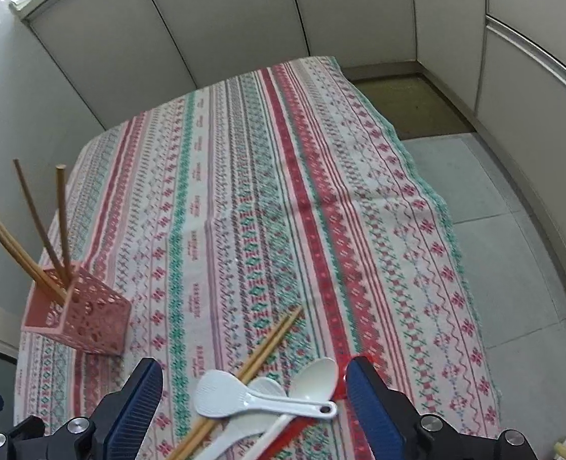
Which is the far one, the red utensil at x=294, y=429 or point x=64, y=295?
point x=64, y=295
Please identify which of point x=190, y=308 and the white plastic rice paddle at x=253, y=401 is nearest the camera.
white plastic rice paddle at x=253, y=401
Give the depth of point x=353, y=69 relative to the camera. Measure in inches.
41.1
distance from camera to point x=120, y=177 in inches?
19.9
State how much farther from the camera point x=90, y=194 is than point x=383, y=180. Measure in inches.
5.7
